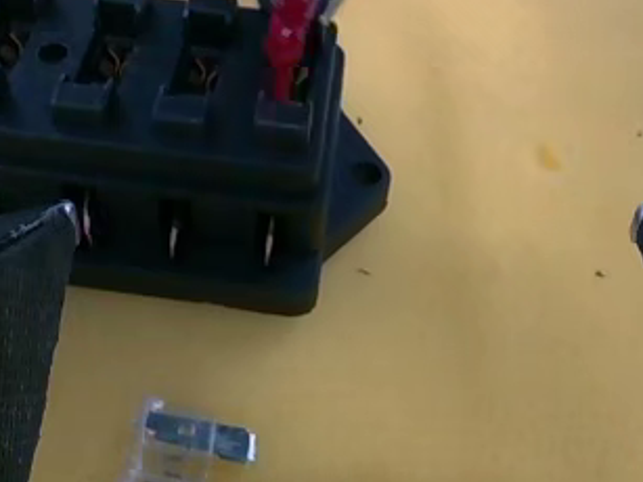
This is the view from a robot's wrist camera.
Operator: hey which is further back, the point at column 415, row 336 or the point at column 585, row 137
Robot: point at column 585, row 137
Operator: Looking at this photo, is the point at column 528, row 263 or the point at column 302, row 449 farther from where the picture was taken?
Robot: point at column 528, row 263
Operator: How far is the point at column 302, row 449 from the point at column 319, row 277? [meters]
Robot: 0.028
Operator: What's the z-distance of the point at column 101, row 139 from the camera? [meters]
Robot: 0.129
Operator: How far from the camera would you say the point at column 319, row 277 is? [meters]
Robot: 0.143
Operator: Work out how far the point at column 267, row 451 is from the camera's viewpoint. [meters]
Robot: 0.136
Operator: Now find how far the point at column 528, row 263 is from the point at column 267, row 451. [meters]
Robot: 0.061
